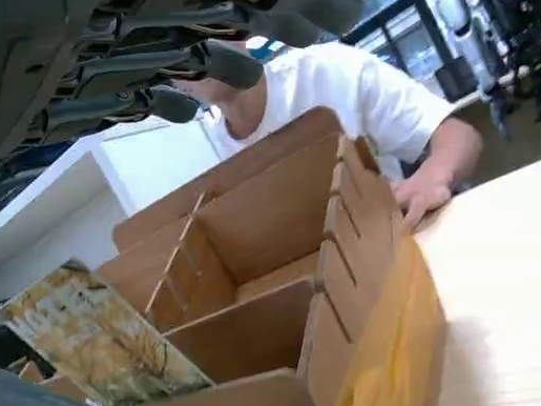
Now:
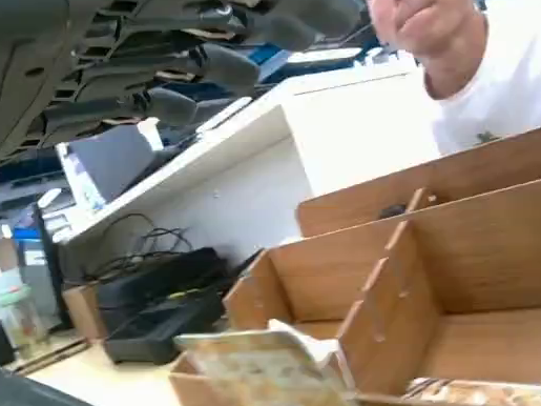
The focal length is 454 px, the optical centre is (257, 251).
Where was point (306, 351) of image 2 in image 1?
[86, 271]
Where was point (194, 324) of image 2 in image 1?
hidden
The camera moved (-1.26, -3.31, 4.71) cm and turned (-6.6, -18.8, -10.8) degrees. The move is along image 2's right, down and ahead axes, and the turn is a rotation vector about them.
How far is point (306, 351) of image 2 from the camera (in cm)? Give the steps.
Match in image 1: (86, 271)
Lens distortion: small
Without the rotation = (86, 271) rotated by (6.6, 18.8, 10.8) degrees = (245, 202)
Shift in y = 202 − 351 = -149 px
Pixels from centre = 202 − 251 = -49 px
Depth = (focal length × move down − pixels from centre × move ahead) ÷ shift = (454 × (-3.31) − (-49) × 4.71) ÷ (-149) = (-1502.74 − (-230.79)) ÷ (-149) = -1271.95 ÷ (-149) = 8.5 cm
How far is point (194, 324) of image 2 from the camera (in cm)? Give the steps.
Match in image 1: hidden, so can't triangulate
Depth ≈ 62.2 cm
